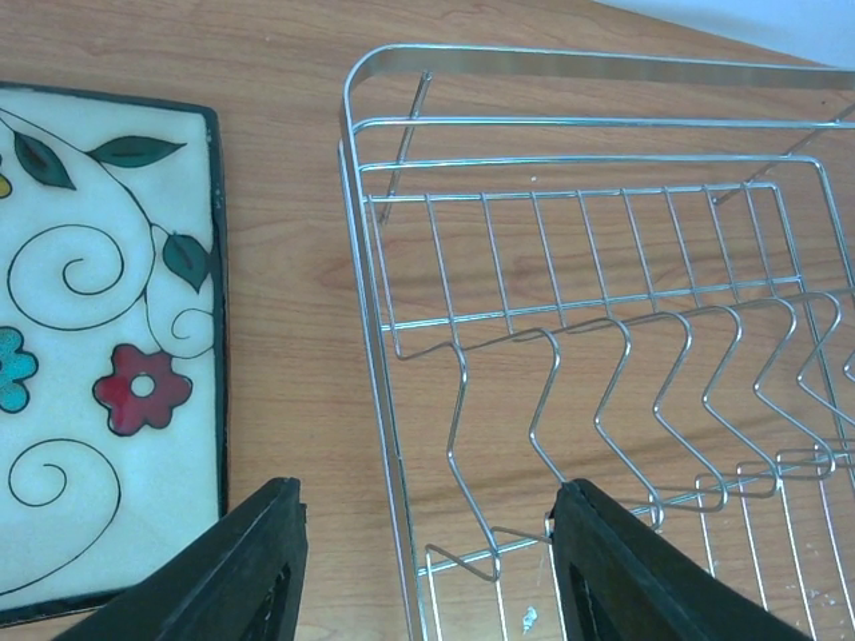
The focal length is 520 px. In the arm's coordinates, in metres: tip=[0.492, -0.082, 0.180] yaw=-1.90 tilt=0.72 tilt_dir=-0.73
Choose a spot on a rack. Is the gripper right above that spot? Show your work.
Rack: pixel (601, 247)
Where the gripper would land: (321, 467)
Offset right in the picture ≈ 0.163 m
Offset up in the picture ≈ 0.125 m
Picture right, in the arm's axes = (cos(yaw), sin(yaw)) = (cos(-1.90), sin(-1.90)) = (-0.323, -0.946)
Picture up, in the arm's axes = (-sin(yaw), cos(yaw)) = (0.946, -0.323)
Move = offset right × picture right + offset up × picture up = 0.163 × (-0.323, -0.946) + 0.125 × (0.946, -0.323) = (0.066, -0.195) m
Target = tip + move = (0.492, -0.082) + (0.066, -0.195) = (0.558, -0.277) m
Length of the move = √(0.066² + (-0.195)²) = 0.206 m
Lined up (within 0.02 m)? 0.206 ≥ 0.02, so no
